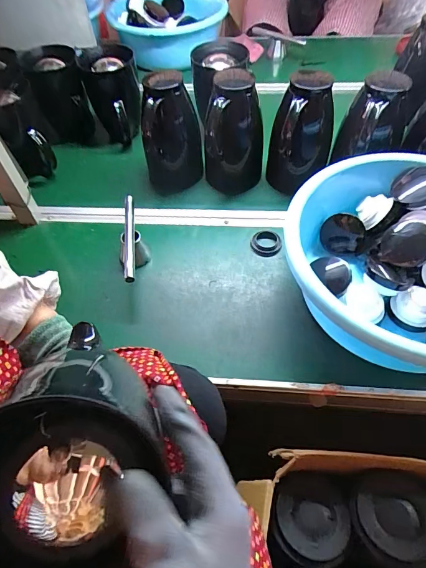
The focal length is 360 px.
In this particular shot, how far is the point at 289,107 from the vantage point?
2.090 ft

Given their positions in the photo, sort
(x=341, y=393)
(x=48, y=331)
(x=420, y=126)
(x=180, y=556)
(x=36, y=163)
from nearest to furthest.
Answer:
(x=180, y=556)
(x=48, y=331)
(x=341, y=393)
(x=420, y=126)
(x=36, y=163)

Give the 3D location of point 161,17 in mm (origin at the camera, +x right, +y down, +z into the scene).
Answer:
(-124, -645, 878)

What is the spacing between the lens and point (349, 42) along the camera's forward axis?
995 mm

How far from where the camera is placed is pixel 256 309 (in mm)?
625

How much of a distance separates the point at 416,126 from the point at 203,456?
72.8 centimetres

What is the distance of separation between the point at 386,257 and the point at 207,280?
30.6 centimetres

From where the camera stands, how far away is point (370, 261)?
0.601 meters

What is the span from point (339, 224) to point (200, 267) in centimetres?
26.3

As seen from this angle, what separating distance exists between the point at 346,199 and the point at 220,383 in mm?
391

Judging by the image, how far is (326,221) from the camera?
65.6 centimetres

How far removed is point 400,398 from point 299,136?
1.587ft

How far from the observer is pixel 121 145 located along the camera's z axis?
86.4 cm

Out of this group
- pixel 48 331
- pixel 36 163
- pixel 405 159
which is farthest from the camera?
pixel 36 163

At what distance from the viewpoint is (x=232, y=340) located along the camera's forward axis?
59.2 cm

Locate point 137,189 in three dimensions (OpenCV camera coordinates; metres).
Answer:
(-0.182, -0.226, 0.872)

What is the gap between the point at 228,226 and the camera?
28.46 inches

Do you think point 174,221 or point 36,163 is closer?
point 174,221

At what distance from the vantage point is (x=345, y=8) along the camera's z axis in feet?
3.480

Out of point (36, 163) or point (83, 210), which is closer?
point (83, 210)

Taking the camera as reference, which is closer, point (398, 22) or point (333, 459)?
point (333, 459)

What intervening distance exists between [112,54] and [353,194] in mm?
579

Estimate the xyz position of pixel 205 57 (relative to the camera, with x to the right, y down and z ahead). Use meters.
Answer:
(-0.015, -0.463, 0.743)
